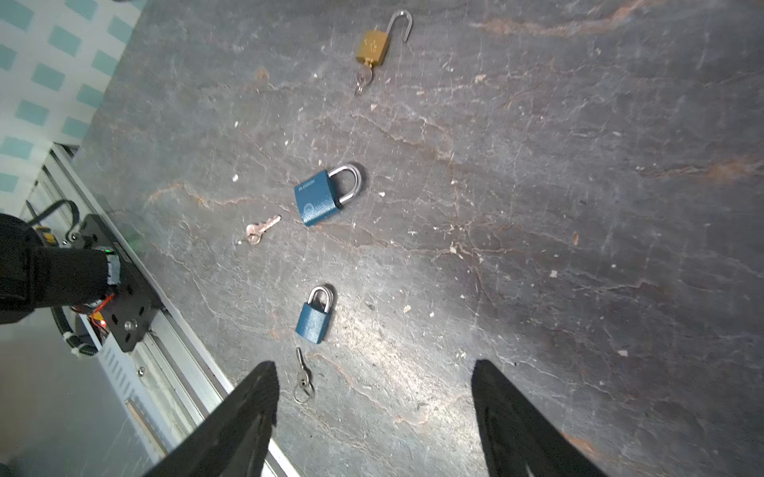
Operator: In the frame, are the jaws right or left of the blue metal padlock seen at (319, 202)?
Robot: Right.
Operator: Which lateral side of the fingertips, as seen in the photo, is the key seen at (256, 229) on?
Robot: Left.
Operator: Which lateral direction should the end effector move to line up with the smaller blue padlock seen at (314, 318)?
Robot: Left.
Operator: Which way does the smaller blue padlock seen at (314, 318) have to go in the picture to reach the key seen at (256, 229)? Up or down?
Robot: Up.
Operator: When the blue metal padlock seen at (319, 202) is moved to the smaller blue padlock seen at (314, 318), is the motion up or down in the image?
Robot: Down.
